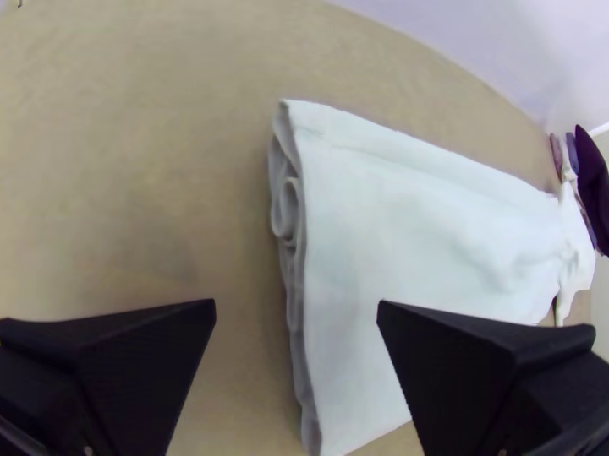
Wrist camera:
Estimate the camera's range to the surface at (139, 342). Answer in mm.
58 millimetres
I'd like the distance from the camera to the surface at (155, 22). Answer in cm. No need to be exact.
14 centimetres
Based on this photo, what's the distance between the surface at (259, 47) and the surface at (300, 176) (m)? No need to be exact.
0.12 metres
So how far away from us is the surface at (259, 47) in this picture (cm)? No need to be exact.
17 centimetres
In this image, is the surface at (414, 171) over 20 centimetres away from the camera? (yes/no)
no
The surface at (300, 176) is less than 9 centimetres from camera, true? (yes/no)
no
